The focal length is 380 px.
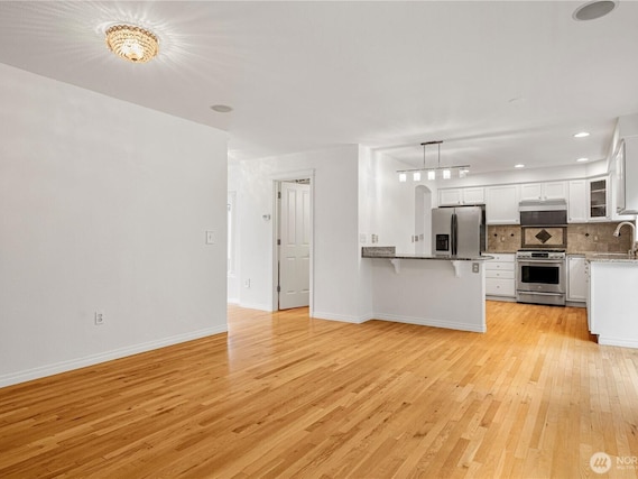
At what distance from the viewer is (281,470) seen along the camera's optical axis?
1864 millimetres

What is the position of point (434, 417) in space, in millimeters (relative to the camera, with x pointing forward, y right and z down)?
(2394, 729, 1123)

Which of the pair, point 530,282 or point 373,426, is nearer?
point 373,426

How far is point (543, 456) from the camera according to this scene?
194cm

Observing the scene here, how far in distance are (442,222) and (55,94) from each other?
20.9 ft

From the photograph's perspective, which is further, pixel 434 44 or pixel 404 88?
pixel 404 88

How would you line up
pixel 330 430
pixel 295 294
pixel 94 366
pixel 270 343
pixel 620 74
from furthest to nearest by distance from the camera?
pixel 295 294 → pixel 270 343 → pixel 94 366 → pixel 620 74 → pixel 330 430

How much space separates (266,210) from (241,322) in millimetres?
1809

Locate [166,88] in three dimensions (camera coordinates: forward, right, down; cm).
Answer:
(340, -132, -131)

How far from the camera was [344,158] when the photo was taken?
531 centimetres

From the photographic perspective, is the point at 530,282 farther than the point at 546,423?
Yes

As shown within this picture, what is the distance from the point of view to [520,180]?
7068 millimetres

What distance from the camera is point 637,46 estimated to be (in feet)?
8.17

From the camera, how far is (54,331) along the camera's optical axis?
326 cm

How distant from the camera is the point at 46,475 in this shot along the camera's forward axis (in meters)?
1.88

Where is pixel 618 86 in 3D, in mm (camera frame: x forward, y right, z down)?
(3155, 2533, -1289)

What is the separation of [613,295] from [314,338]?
3265 millimetres

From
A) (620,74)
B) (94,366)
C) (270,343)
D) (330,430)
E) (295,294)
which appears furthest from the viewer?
(295,294)

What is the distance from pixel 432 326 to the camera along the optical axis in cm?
498

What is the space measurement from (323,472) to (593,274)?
3.82m

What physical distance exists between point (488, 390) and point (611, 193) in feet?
15.3

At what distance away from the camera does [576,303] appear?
6.39 metres

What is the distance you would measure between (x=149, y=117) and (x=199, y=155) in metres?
0.66
